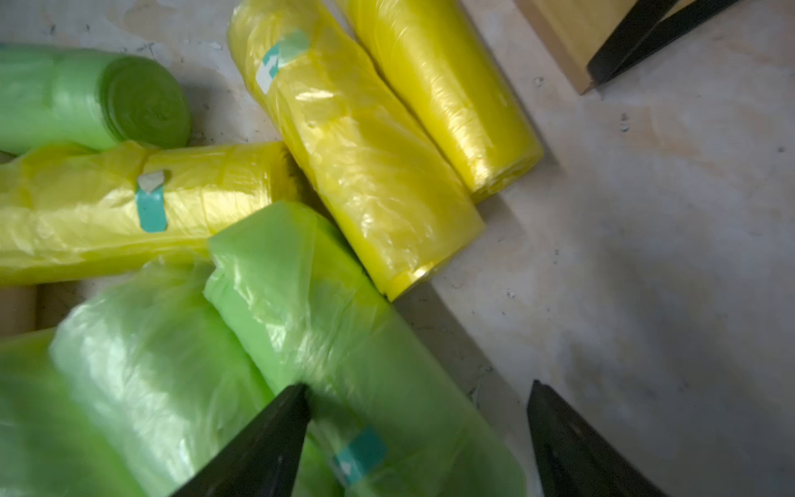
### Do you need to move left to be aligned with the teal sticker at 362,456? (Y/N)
Y

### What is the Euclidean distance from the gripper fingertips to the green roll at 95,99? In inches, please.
About 6.7 in.

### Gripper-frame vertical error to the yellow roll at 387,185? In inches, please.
You'd move 2.4 in up.

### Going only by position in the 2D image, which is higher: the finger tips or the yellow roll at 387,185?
In the 2D image, the yellow roll at 387,185 appears higher than the finger tips.

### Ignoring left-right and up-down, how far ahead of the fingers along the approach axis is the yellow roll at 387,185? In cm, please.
About 3.7 cm, forward only.

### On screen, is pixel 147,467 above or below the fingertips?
Pixel 147,467 appears below the fingertips in the image.

